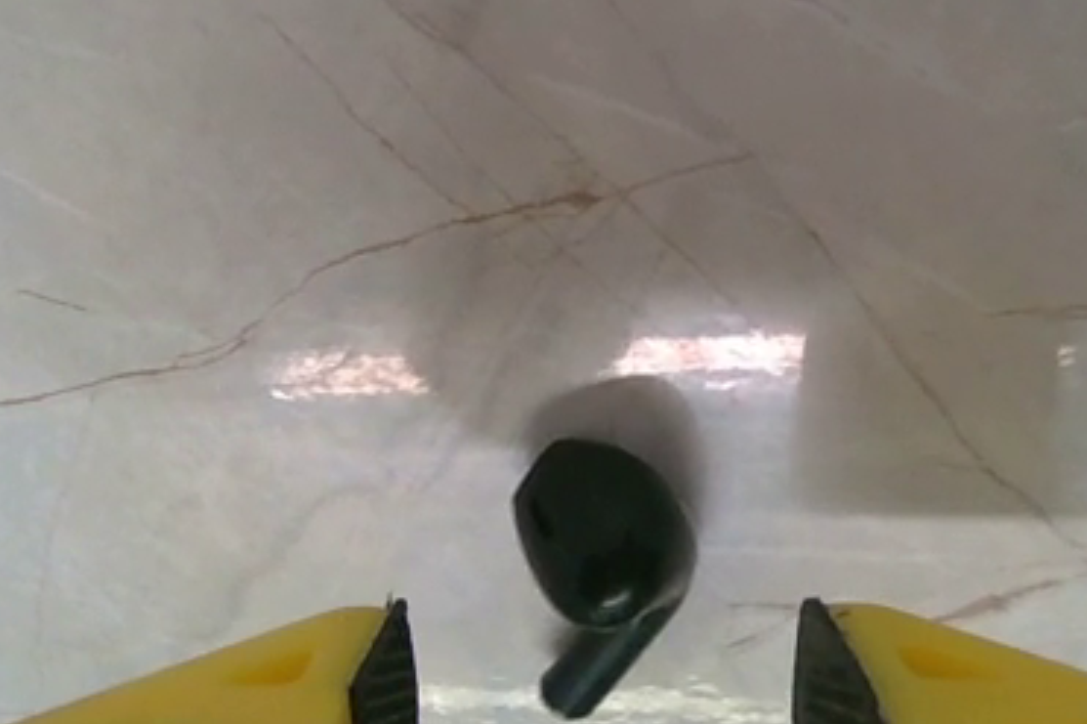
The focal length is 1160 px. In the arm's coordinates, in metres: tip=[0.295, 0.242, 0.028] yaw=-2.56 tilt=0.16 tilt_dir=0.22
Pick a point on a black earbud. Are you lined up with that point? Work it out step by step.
Black earbud: pixel (607, 534)
Going straight down, the gripper lands at: (614, 600)
Offset right in the image ≈ 0.000 m
Offset up in the image ≈ 0.005 m
Image right, in the arm's axes = (cos(yaw), sin(yaw)) = (cos(-2.56), sin(-2.56)) = (-0.836, -0.549)
Image up, in the arm's axes = (-sin(yaw), cos(yaw)) = (0.549, -0.836)
Move = offset right × image right + offset up × image up = 0.000 × (-0.836, -0.549) + 0.005 × (0.549, -0.836) = (0.003, -0.004) m
Target = tip + move = (0.295, 0.242) + (0.003, -0.004) = (0.298, 0.238) m
Length of the move = √(0.003² + (-0.004)²) = 0.005 m
Lined up (within 0.02 m)? 0.005 < 0.02, so yes
